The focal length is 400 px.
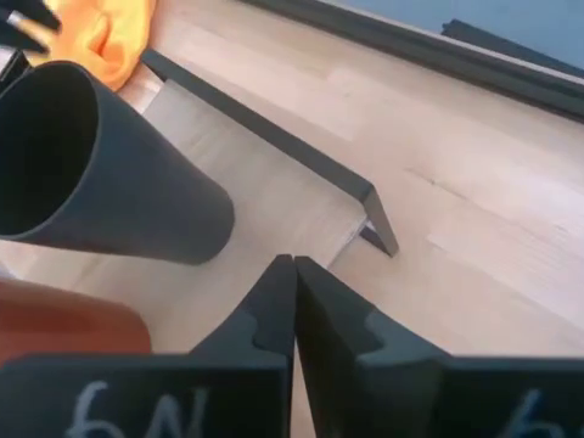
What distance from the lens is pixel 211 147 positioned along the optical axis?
0.916 ft

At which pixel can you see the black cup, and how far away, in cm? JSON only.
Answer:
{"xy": [99, 170], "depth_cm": 14.1}

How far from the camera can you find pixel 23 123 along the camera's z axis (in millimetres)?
171

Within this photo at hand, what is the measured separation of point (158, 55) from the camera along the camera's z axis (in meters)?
0.281

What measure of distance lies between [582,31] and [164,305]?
1.380 metres

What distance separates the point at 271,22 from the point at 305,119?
0.143m

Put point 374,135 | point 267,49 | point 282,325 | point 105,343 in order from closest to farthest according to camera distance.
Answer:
point 282,325
point 105,343
point 374,135
point 267,49

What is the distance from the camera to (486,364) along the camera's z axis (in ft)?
0.122

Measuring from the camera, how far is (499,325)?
1.015 ft

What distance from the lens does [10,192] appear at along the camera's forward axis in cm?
17.0

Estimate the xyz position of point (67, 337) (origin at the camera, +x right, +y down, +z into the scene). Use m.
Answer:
(-0.113, 0.059, 0.188)

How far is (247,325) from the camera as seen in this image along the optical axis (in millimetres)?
67

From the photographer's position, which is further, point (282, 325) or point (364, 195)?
point (364, 195)

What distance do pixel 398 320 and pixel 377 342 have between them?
286mm

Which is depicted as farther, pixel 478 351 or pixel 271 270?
pixel 478 351

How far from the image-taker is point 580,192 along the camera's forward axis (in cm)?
31.7

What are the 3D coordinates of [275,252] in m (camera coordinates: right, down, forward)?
(-0.011, 0.020, 0.244)

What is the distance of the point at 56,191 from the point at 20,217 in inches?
0.96
